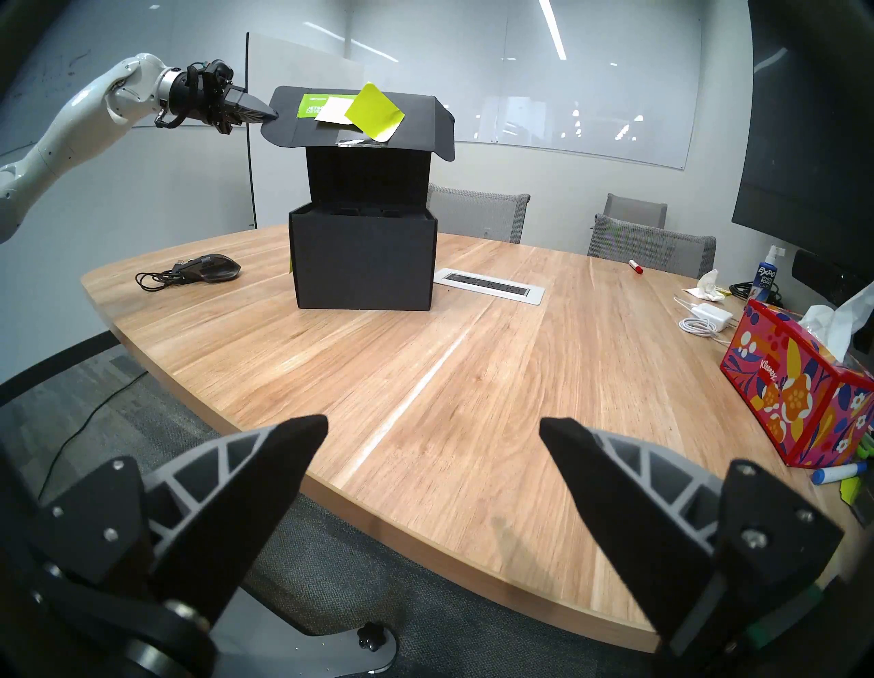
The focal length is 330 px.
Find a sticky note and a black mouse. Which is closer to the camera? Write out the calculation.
Sticky note: pixel (371, 111), depth ≈ 47.5 cm
Black mouse: pixel (210, 267), depth ≈ 62.2 cm
Compare the depths: 47.5 < 62.2
Closer: sticky note
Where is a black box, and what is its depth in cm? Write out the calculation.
Location: (362, 241)
Opposite edges: (354, 308), (358, 131)
Apparent size = √((358 − 354)² + (308 − 131)²) = 177 px
Real size ≈ 28.0 cm
Distance = focal length × real size / apparent size = 330 × 28.0 / 177 = 52.2 cm
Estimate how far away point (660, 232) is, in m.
1.088
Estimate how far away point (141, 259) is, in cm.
76.6
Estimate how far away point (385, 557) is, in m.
0.888
